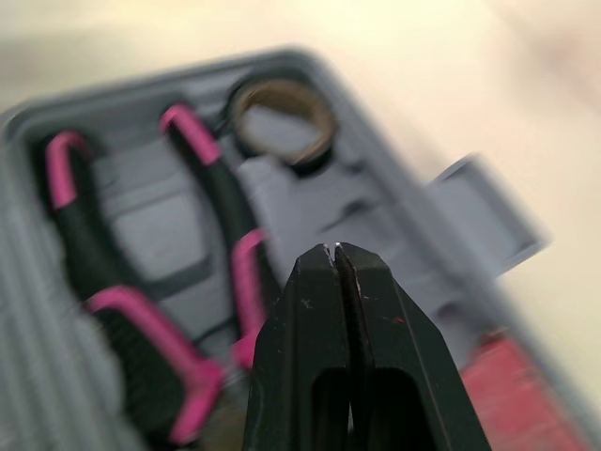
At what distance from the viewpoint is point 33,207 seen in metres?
0.107

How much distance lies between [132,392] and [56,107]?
9.3 centimetres

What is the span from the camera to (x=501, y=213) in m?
0.123

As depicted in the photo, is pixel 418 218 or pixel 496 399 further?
pixel 418 218

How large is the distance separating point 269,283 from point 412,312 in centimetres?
4.9

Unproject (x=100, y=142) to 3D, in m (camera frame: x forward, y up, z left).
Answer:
(0.129, 0.029, 0.070)

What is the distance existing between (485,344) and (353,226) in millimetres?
58

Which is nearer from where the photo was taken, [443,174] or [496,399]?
[496,399]

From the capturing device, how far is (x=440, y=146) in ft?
0.562

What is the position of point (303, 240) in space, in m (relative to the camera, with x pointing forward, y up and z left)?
(0.125, -0.005, -0.002)

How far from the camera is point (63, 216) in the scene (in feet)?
0.344

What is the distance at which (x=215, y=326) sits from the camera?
10.9 centimetres

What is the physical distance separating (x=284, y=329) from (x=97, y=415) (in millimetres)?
57

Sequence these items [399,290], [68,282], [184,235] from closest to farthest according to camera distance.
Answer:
[399,290] < [68,282] < [184,235]

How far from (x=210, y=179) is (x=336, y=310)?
0.072 meters

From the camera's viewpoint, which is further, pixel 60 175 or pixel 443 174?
pixel 443 174

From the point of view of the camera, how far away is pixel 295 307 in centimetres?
6.7

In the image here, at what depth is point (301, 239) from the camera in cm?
12.5

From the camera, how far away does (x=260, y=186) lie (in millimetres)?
130

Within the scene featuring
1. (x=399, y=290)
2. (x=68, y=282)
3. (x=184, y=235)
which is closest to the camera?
(x=399, y=290)

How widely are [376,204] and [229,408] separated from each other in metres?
0.085

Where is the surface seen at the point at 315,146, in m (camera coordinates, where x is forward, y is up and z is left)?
(0.142, 0.031, -0.007)

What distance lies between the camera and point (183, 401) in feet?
0.288
